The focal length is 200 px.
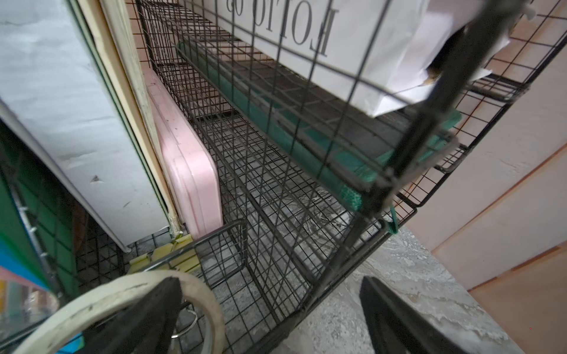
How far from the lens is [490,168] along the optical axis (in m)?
0.20

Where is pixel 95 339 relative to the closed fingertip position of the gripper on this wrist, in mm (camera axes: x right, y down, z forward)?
(-51, -7, -39)

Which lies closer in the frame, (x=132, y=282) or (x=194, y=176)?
(x=132, y=282)

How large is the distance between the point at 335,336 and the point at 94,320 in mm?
159

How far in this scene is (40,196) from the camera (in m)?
0.10

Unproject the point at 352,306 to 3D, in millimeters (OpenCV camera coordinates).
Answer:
(71, 109, 174)

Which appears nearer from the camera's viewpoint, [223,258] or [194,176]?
[194,176]

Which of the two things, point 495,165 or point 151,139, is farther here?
point 495,165

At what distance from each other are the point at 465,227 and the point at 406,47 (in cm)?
25.8

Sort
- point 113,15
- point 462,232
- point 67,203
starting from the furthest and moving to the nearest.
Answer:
point 462,232, point 67,203, point 113,15

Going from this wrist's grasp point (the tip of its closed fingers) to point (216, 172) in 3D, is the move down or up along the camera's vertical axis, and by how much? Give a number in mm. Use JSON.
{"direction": "up", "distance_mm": 52}

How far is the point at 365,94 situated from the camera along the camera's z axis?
8.2 centimetres

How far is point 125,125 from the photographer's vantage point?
0.11m

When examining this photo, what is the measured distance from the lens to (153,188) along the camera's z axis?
0.15 m

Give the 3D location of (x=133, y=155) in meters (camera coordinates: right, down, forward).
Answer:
(-0.089, -0.011, 0.128)

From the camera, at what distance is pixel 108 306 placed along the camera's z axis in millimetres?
83

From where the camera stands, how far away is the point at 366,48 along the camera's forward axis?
2.94 inches

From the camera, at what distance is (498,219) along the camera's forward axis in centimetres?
20.1

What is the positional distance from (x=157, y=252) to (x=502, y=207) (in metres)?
0.33

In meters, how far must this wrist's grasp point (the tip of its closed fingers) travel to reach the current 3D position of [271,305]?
0.08

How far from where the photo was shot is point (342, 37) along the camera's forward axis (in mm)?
81

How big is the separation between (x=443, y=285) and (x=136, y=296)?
0.26 m

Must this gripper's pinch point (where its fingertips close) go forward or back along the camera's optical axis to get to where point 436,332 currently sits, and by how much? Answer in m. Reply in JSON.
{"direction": "back", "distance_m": 0.034}

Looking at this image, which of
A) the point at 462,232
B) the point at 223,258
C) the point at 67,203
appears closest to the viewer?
the point at 67,203

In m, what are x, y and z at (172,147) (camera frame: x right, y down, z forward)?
(-0.071, -0.018, 0.140)

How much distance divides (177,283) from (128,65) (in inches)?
4.03
